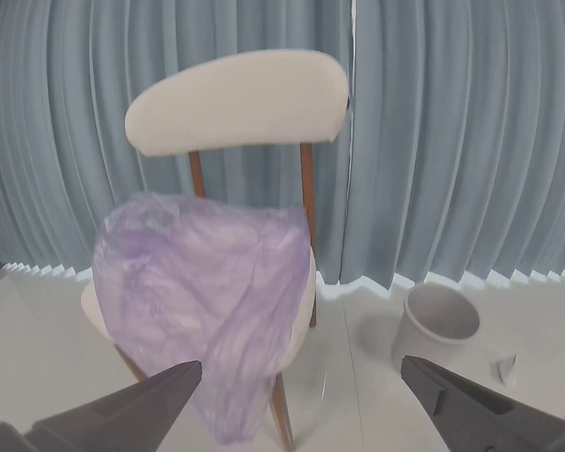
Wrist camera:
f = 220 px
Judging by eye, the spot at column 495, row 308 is 26.0 inches from the camera.
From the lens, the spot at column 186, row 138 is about 17.4 inches away.
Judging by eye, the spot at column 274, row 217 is 17.8 inches from the camera.
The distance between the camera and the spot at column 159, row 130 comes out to 16.8 inches.
